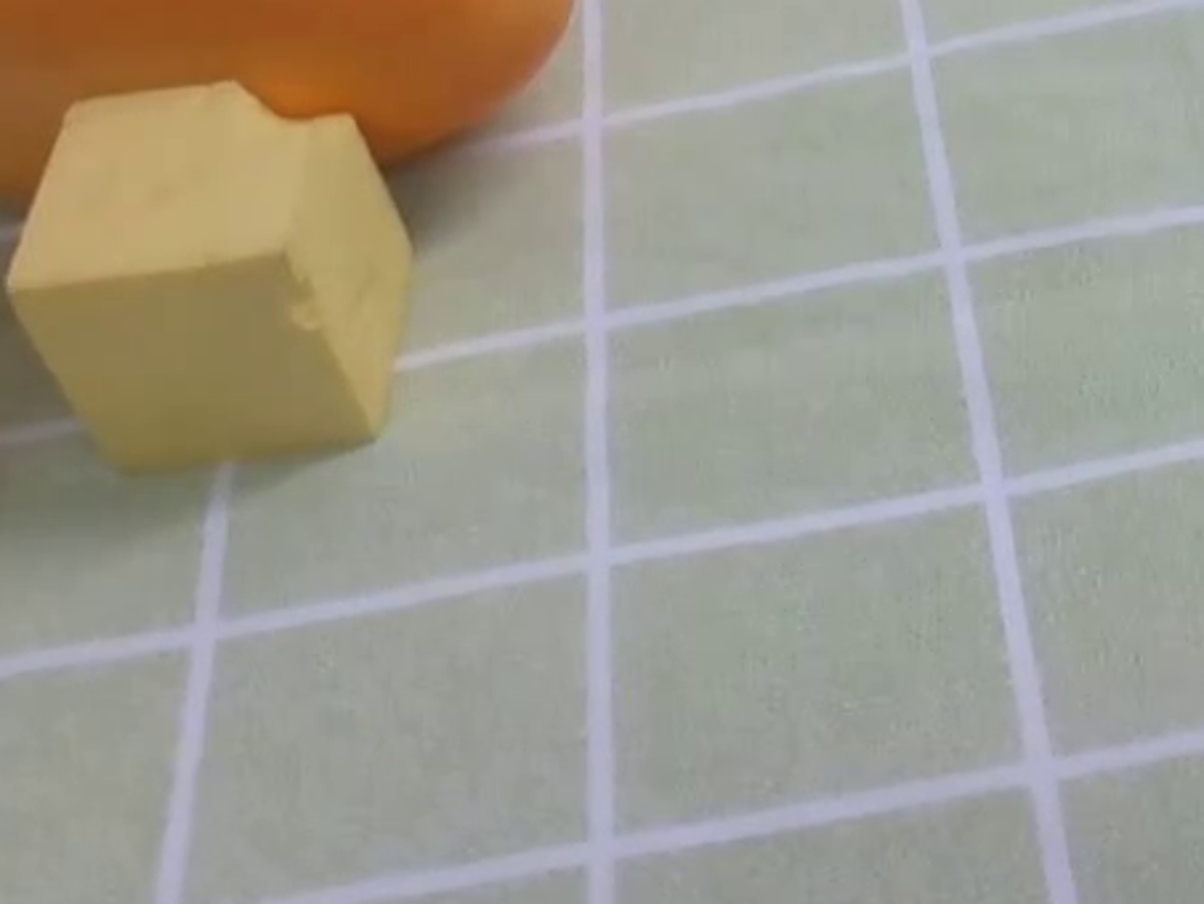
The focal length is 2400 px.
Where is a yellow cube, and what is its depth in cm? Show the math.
Position in the image: (216, 240)
Endpoints: (9, 298), (407, 250)
Apparent size = √((407 - 9)² + (298 - 250)²) = 401 px
True size ≈ 5.2 cm
Depth = focal length · true size / apparent size = 2400 · 5.2 / 401 = 31.1 cm
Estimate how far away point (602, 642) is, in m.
0.29
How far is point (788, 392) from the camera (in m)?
0.31
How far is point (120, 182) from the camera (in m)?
0.31
